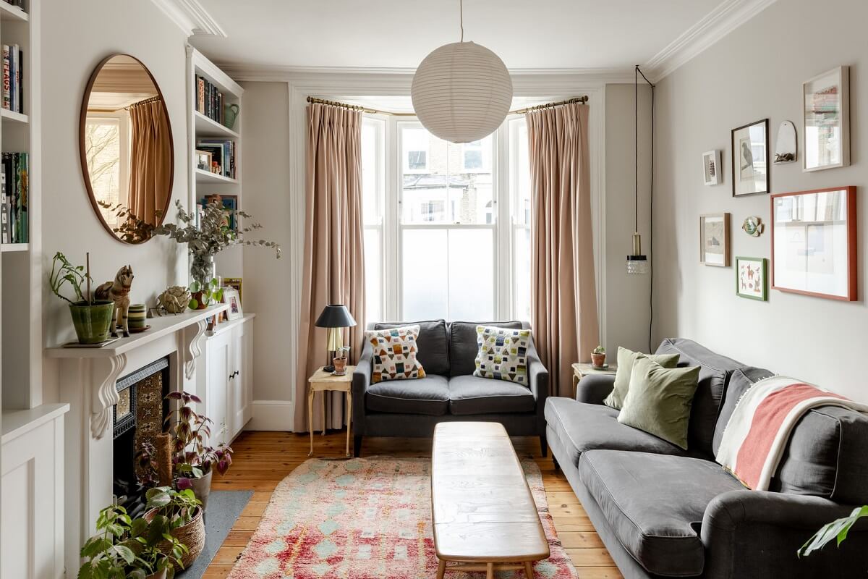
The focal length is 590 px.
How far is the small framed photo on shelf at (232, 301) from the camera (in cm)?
428.9
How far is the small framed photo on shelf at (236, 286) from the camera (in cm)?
450.0
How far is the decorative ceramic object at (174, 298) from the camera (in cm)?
305.7
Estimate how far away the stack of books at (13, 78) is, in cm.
193.9
